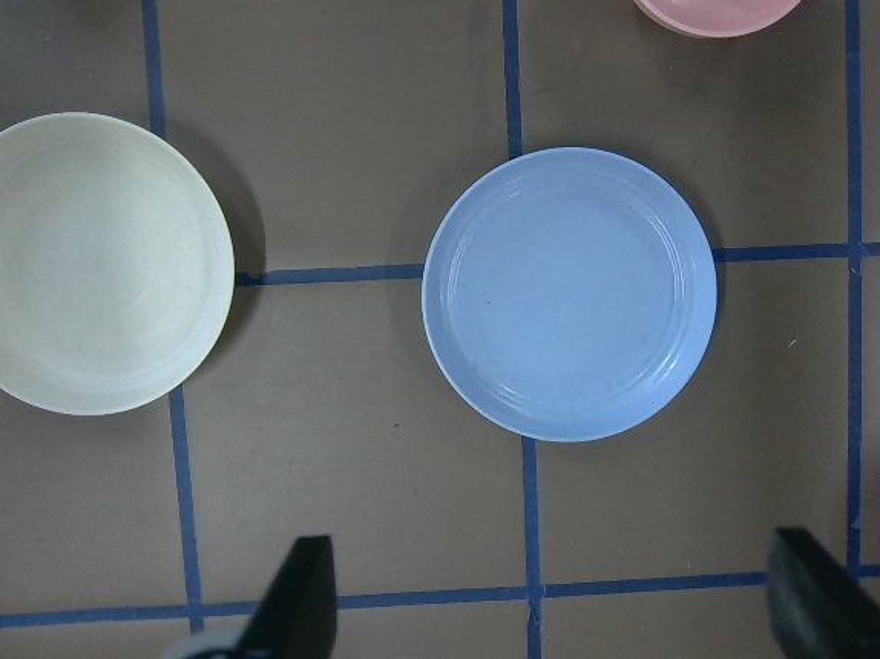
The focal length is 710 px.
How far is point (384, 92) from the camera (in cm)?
49.0
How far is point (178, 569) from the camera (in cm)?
51.5
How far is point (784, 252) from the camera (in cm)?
50.7
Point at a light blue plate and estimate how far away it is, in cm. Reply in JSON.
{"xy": [571, 275], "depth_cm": 49.9}
